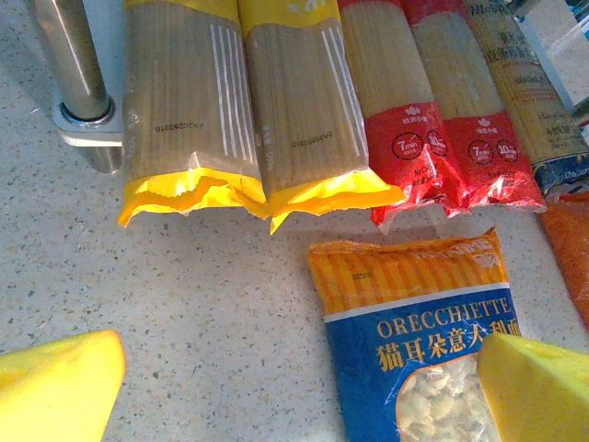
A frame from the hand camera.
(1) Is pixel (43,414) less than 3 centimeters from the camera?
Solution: no
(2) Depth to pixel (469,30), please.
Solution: 33.1 centimeters
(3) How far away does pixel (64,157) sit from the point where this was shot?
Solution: 27.0 centimeters
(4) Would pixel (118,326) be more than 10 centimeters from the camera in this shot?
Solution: yes
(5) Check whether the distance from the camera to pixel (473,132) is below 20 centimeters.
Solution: no
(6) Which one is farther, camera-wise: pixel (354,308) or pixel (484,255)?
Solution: pixel (484,255)
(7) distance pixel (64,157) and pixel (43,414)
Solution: 25.5 centimeters
